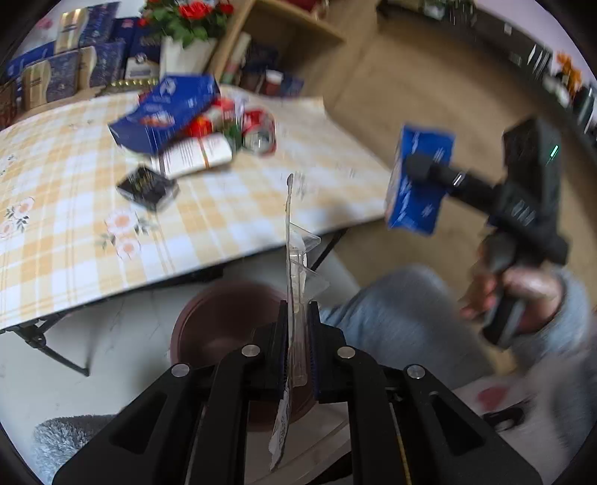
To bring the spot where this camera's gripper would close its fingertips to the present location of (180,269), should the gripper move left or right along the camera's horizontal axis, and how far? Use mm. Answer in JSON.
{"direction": "left", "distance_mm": 111}

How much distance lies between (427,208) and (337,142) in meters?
0.561

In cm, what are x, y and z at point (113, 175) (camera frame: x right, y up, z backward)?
(-24.3, 9.6, -22.1)

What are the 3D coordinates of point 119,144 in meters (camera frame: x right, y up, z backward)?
(-0.276, 0.161, -0.250)

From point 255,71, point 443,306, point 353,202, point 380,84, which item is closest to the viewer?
point 443,306

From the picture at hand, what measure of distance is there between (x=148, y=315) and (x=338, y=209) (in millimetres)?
609

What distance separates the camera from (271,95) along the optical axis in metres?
0.724

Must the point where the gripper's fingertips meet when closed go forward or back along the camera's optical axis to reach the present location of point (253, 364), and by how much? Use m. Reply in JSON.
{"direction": "back", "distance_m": 0.062}

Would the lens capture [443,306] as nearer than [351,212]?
Yes

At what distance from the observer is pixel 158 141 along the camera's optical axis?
23.3 cm

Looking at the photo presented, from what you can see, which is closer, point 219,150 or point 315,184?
point 219,150

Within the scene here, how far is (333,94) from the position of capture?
0.796m

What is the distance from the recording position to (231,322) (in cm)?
47.3

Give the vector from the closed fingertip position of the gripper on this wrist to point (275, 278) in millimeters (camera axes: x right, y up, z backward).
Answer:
(-78, -80, -720)

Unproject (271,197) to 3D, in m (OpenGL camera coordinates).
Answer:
(-0.037, 0.072, -0.326)

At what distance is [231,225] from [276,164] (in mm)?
185

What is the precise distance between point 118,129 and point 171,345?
328 millimetres

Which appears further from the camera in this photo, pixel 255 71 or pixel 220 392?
pixel 255 71

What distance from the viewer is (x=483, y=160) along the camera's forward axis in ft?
1.658

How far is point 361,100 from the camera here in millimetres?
759

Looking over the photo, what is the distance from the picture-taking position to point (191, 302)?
1.097ft

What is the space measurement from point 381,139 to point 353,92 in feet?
0.833

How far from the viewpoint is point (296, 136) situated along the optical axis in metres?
0.525

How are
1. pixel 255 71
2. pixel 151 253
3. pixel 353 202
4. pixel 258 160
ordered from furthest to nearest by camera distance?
1. pixel 255 71
2. pixel 353 202
3. pixel 258 160
4. pixel 151 253

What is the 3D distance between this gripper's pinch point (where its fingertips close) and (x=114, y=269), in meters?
0.174

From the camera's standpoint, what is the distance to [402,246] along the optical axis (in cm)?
80.2

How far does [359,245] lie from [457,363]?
0.747 metres
